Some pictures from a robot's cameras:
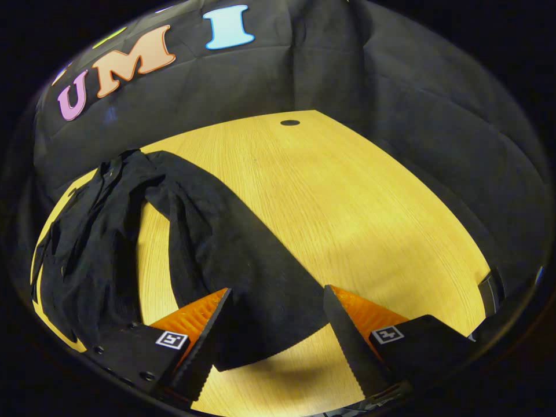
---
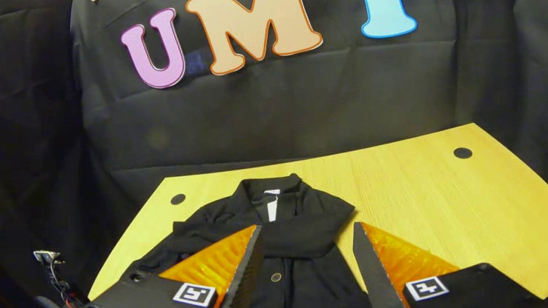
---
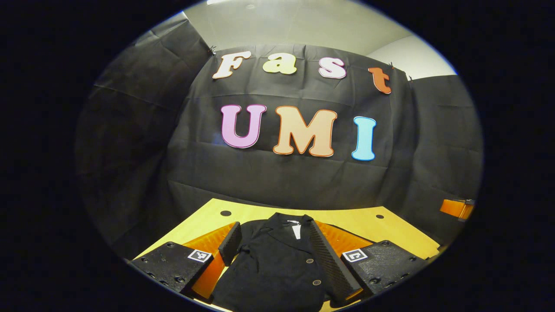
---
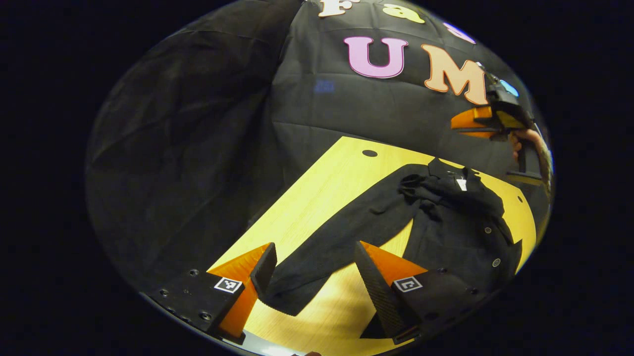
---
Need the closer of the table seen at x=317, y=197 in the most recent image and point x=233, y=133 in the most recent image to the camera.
table seen at x=317, y=197 in the most recent image
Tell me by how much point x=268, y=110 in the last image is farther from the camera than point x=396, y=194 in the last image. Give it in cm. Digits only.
41.1
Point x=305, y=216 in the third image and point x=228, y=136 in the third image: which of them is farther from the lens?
point x=228, y=136 in the third image
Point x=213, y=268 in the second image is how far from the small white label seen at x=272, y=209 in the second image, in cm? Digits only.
43.2
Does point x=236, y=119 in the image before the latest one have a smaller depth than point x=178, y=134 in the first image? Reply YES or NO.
NO
